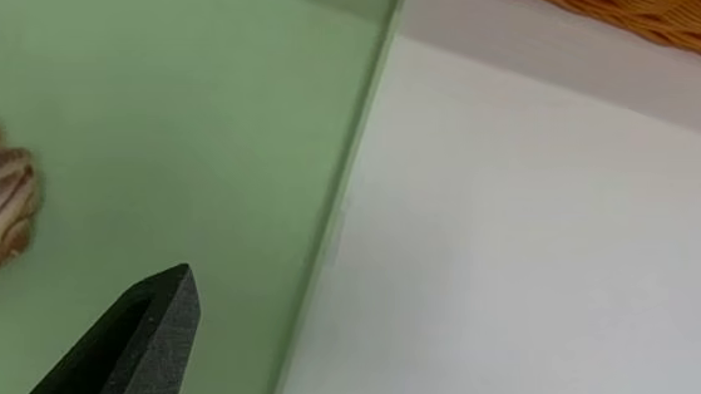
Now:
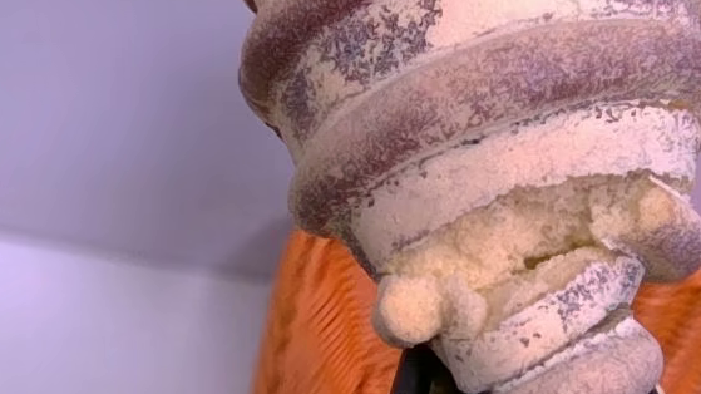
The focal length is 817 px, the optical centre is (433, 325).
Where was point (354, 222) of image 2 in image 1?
out of view
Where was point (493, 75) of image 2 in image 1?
out of view
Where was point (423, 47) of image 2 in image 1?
out of view
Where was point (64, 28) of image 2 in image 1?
out of view
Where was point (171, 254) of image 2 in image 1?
out of view
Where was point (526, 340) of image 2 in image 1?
out of view
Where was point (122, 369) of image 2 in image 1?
out of view
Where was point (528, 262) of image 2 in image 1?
out of view
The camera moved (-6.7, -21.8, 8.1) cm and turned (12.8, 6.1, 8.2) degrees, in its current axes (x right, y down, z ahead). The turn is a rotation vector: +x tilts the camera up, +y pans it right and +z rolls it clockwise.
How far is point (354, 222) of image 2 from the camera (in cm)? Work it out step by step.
In image 1: out of view, so can't triangulate
Estimated depth: about 8.5 cm
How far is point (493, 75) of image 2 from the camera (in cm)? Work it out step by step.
In image 1: out of view, so can't triangulate
Estimated depth: about 7.4 cm
